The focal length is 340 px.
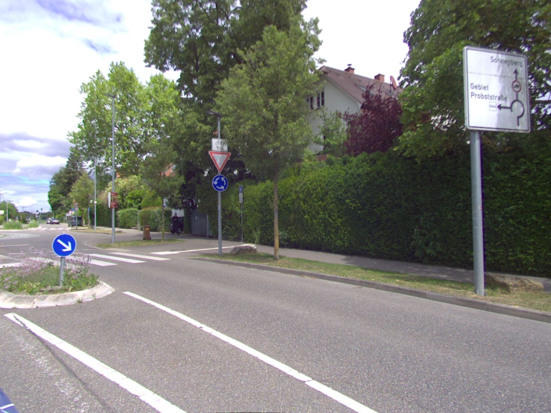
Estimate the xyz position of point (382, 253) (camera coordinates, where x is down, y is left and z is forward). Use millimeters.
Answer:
(1584, -3664, 12184)

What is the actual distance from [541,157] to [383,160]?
187 inches

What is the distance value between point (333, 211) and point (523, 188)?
6193 millimetres

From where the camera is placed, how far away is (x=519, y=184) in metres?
9.16

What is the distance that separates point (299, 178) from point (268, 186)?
2422 mm

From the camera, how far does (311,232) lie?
48.9ft

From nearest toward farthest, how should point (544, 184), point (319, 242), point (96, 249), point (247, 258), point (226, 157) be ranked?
1. point (544, 184)
2. point (247, 258)
3. point (226, 157)
4. point (319, 242)
5. point (96, 249)

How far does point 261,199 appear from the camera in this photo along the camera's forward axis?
59.2ft

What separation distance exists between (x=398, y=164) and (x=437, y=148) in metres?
2.36

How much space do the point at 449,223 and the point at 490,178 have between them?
1572 millimetres

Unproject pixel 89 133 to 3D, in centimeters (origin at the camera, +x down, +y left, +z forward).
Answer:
(-983, 2557, 4546)

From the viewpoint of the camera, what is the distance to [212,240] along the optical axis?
21620 millimetres

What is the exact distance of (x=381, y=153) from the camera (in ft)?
43.9

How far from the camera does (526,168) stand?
9105 mm

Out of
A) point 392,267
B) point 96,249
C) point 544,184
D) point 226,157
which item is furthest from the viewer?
point 96,249

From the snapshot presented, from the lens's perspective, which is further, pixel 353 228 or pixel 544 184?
pixel 353 228

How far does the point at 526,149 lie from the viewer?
9749 mm

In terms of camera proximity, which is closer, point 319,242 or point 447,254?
point 447,254

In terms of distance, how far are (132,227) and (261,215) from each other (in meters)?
26.4

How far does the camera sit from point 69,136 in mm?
48591

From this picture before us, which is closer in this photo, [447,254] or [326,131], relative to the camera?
[447,254]

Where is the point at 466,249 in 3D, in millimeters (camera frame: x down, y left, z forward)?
(1170, -5380, 10116)

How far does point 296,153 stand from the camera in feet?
36.8
